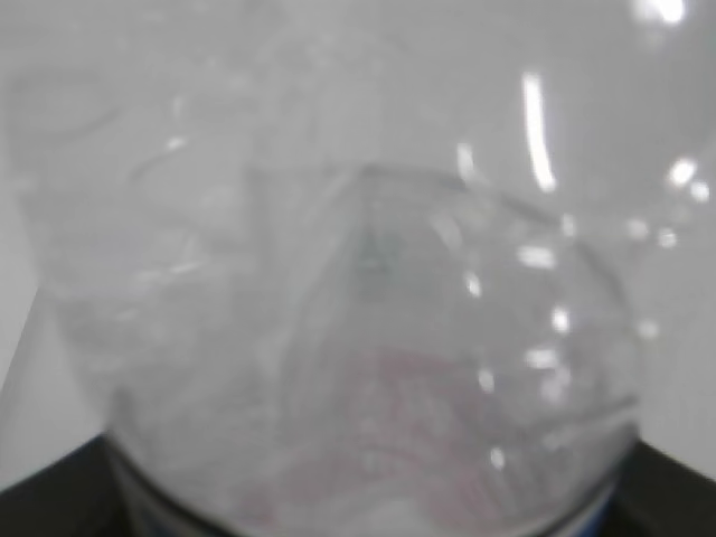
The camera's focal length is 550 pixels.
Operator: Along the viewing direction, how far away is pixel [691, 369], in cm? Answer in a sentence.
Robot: The estimated depth of pixel [691, 369] from the camera is 33.9 cm.
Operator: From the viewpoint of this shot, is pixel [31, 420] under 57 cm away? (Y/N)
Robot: Y
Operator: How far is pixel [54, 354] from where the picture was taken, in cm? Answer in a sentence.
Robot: The depth of pixel [54, 354] is 41.1 cm.
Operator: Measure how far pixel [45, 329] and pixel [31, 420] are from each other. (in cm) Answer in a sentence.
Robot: The real-world distance between pixel [45, 329] and pixel [31, 420] is approximately 6.6 cm.
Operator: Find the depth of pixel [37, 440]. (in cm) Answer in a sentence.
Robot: The range from the camera to pixel [37, 440] is 38.9 cm.
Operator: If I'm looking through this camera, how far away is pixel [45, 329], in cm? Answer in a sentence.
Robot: The picture puts pixel [45, 329] at a depth of 41.8 cm.
